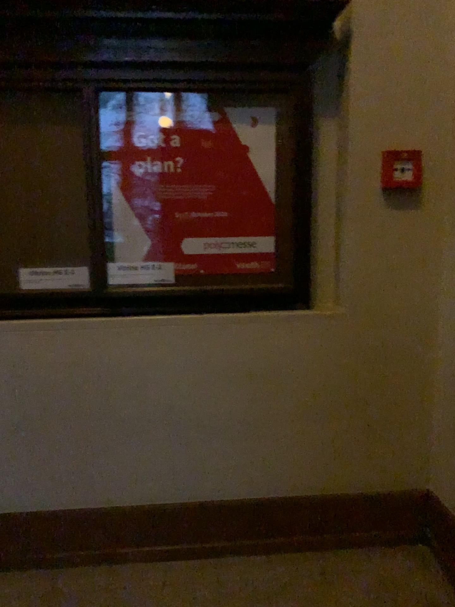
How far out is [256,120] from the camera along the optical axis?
191cm

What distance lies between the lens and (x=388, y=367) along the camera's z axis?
198 cm

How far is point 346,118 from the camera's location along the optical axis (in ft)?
6.24

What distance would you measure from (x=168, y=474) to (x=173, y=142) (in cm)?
128

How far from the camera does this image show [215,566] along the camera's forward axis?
1923 mm

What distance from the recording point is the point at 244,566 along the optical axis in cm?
192

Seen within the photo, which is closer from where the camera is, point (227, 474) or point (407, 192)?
point (407, 192)

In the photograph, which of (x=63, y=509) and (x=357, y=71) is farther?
(x=63, y=509)

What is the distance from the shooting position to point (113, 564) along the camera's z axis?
6.34ft

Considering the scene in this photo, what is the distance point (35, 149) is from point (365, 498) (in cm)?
188

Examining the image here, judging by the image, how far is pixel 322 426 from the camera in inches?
78.5

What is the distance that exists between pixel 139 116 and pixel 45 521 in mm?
1594

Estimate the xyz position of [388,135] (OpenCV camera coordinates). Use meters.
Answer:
(0.59, -0.59, 1.83)

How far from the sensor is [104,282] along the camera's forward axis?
186cm

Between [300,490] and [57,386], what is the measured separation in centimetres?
105

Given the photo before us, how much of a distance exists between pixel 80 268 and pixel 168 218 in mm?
385

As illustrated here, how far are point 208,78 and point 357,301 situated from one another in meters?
0.99

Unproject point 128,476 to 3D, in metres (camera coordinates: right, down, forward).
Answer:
(-0.39, 0.70, 1.96)

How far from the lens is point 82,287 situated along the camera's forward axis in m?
1.86

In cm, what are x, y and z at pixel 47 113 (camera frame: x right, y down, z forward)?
(-66, -67, 185)
